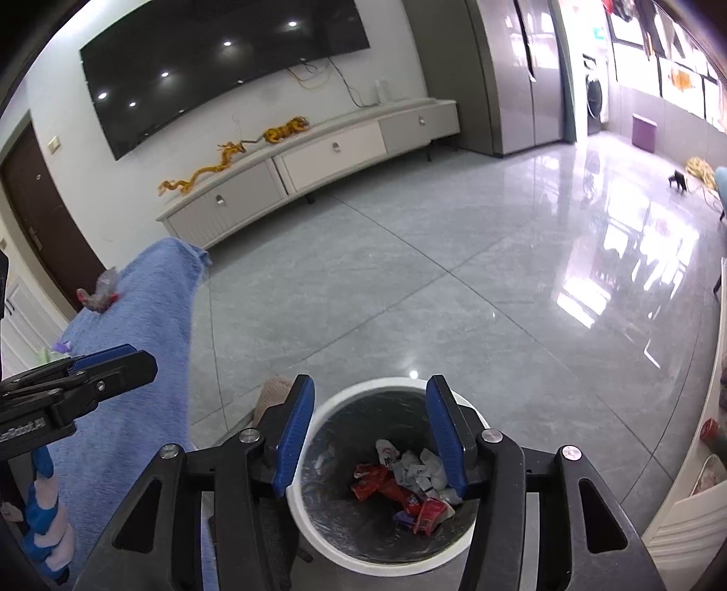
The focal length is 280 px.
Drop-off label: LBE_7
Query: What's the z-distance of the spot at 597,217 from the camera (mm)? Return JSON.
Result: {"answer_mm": 856}
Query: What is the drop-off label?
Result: The drop-off label is LBE_7.
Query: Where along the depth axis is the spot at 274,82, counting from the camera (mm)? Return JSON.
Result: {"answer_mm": 1080}
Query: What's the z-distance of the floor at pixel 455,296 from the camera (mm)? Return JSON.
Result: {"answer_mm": 759}
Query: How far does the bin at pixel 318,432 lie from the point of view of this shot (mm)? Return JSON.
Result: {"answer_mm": 329}
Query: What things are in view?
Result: A wall-mounted TV, a long low cabinet, a fridge, a bin with rubbish in it, a blue cloth cover, a door and a gripper are in view.
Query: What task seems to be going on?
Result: The gripper seems to be putting rubbish into a bin.
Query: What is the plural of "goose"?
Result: The plural of "goose" is "geese".
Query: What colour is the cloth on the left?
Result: Blue
